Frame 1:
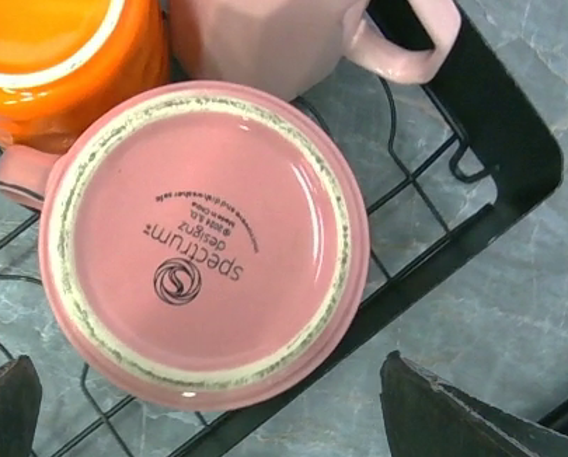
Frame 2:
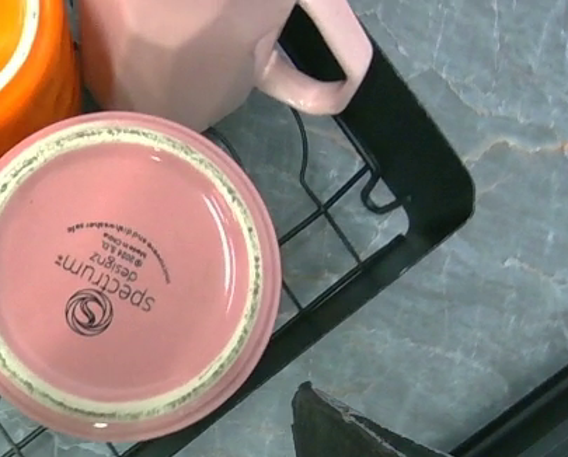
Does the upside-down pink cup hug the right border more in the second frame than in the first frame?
no
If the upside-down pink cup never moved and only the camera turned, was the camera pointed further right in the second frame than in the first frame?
yes
